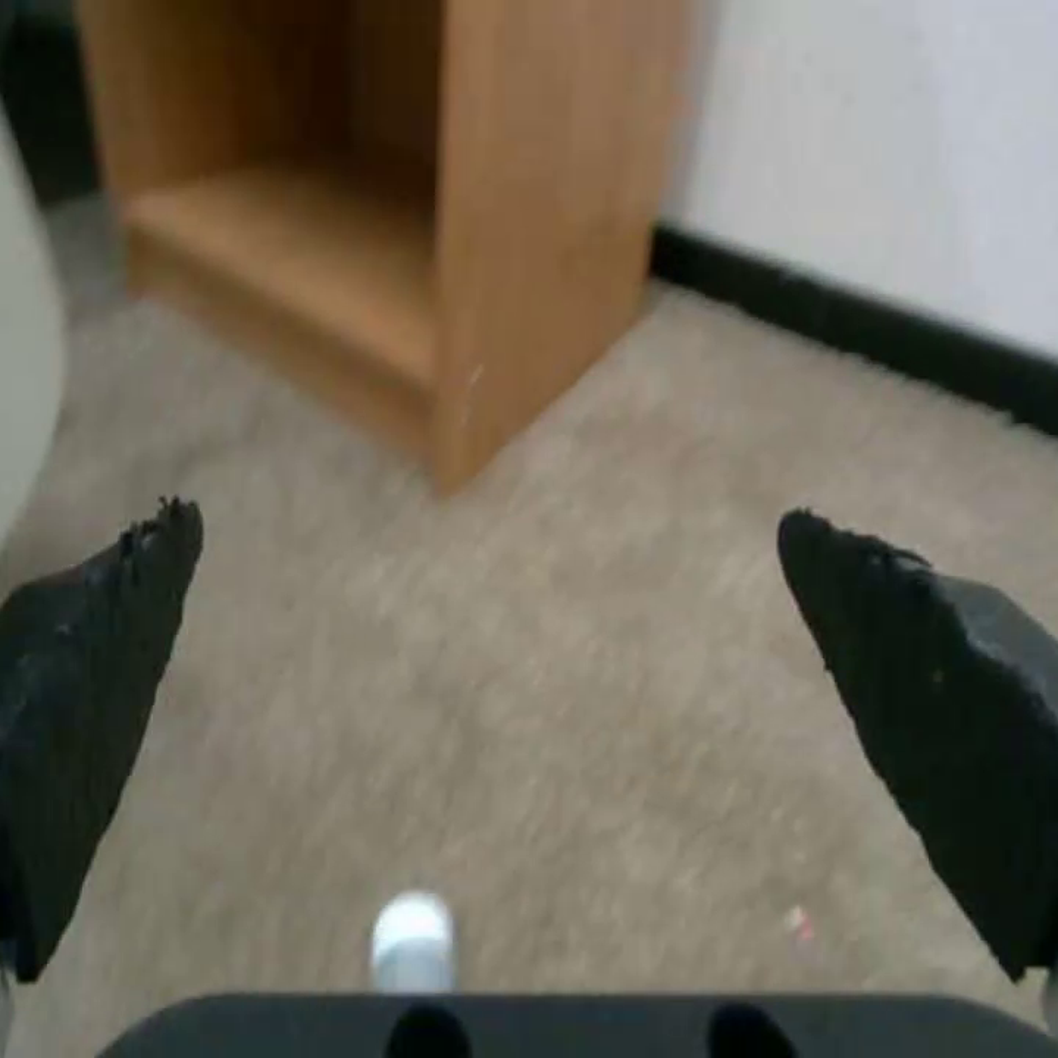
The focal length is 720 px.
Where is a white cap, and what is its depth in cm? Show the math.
Pixel: (412, 933)
Edges: (371, 941), (454, 941)
Apparent span = 454 - 371 = 83 px
Actual span ~ 3.4 cm
Distance from the camera = focal length * actual span / apparent span = 720 * 3.4 / 83 = 29.5 cm
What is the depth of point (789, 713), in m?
0.387
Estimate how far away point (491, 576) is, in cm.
44.5
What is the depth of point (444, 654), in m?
0.402
